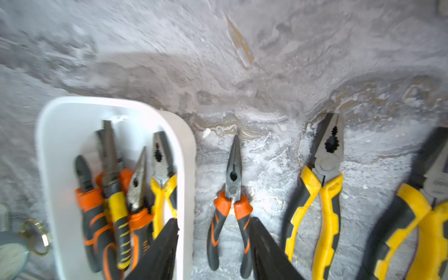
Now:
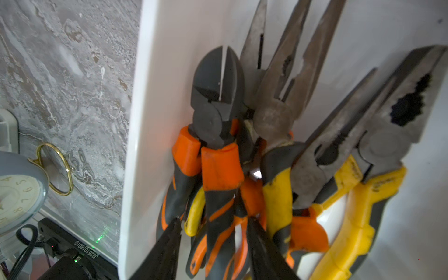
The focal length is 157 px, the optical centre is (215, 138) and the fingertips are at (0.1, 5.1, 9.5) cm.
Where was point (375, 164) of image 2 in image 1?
[162, 179]
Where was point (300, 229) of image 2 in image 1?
[133, 219]
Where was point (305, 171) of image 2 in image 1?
[131, 192]
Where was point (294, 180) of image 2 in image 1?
[128, 197]
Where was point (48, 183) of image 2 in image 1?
[30, 248]
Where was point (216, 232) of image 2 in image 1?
[93, 231]
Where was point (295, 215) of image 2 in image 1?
[135, 214]
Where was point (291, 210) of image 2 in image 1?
[125, 211]
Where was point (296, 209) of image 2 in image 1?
[133, 210]
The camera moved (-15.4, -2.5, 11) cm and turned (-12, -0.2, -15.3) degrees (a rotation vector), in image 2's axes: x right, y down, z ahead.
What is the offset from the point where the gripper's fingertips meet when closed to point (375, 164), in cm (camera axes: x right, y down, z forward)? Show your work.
In image 1: (162, 179)
Lens distortion: small
With the camera's turn undone = (162, 179) rotated by (12, 0.2, 15.3) degrees = (159, 131)
Disparity in x = 159 - 375 = -216 px
Pixels from centre = 159 - 215 = -56 px
Depth = (focal length * move right - pixels from centre * move ahead) / disparity = (157 * (-15.4) - (-56) * 11) / (-216) = (-2417.8 - (-616)) / (-216) = -1801.8 / (-216) = 8.3 cm
Right of the camera = (x - centre x) * depth / focal length = (375 - 215) * 8.3 / 157 = 8.5 cm
Down from the camera = (y - centre y) * depth / focal length = (164 - 138) * 8.3 / 157 = 1.4 cm
From the fingertips = (right, down, depth) - fingertips = (8.5, 1.4, 8.3) - (0.1, 5.1, 9.5) = (8.4, -3.7, -1.2) cm
Between the fingers? no
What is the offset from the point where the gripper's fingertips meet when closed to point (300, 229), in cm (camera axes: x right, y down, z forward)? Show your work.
In image 1: (133, 219)
Lens distortion: small
With the camera's turn undone = (133, 219) rotated by (12, 0.2, 15.3) degrees = (126, 159)
Disparity in x = 126 - 300 = -174 px
Pixels from centre = 126 - 215 = -89 px
Depth = (focal length * move right - pixels from centre * move ahead) / disparity = (157 * (-15.4) - (-89) * 11) / (-174) = (-2417.8 - (-979)) / (-174) = -1438.8 / (-174) = 8.3 cm
Right of the camera ~ 4.5 cm
Down from the camera ~ 4.5 cm
From the fingertips = (right, down, depth) - fingertips = (4.5, 4.5, 8.3) - (0.1, 5.1, 9.5) = (4.4, -0.6, -1.2) cm
Between the fingers? maybe
